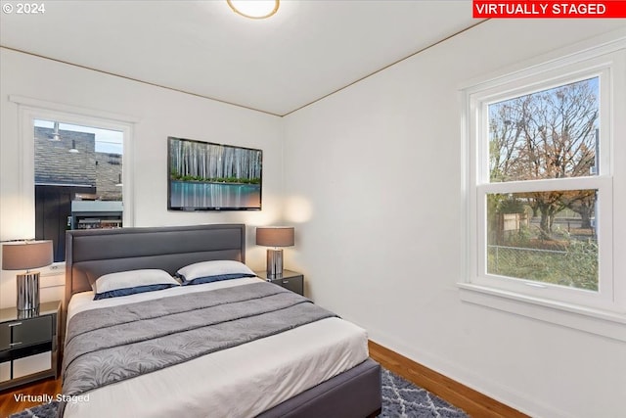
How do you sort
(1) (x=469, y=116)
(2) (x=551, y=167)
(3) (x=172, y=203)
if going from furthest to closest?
1. (3) (x=172, y=203)
2. (1) (x=469, y=116)
3. (2) (x=551, y=167)

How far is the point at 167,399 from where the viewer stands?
4.08ft

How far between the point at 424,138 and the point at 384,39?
87 cm

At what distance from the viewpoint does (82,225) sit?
9.54ft

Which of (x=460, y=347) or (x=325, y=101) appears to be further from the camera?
(x=325, y=101)

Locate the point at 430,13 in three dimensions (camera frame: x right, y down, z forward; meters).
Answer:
(0.82, -1.37, 2.06)

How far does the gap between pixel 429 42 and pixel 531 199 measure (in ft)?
4.80

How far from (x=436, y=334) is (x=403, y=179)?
1.35m

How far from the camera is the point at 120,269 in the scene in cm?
291

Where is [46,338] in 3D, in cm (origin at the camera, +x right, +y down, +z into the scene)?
(-209, 101, 232)

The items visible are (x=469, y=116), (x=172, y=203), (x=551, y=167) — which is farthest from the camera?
(x=172, y=203)

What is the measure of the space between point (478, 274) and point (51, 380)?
3455 millimetres

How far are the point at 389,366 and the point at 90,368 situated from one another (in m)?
2.15

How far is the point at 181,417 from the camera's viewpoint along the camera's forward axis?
1.22 m

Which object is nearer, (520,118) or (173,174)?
(520,118)

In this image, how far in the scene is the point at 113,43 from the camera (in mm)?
2439

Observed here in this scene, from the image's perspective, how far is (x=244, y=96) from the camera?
3.57 meters

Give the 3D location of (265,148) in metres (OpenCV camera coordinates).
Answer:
(-0.66, -0.85, 4.13)

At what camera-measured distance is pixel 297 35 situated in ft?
7.64

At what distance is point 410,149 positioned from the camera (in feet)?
8.70

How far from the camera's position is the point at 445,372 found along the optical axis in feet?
7.81

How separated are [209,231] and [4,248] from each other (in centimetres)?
168

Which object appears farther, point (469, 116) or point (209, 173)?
point (209, 173)
